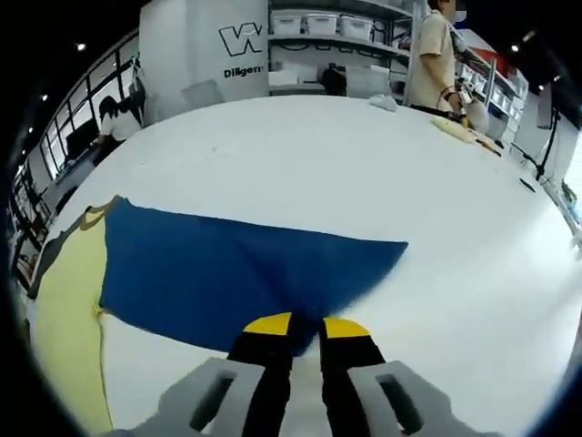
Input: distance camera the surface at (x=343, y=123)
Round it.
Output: 40cm or so.
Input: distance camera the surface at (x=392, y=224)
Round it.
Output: 18cm or so.
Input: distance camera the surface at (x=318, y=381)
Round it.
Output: 9cm or so.
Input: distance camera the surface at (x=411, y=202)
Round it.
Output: 20cm or so.
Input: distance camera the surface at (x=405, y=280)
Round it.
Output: 14cm or so.
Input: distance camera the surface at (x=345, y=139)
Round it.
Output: 33cm or so.
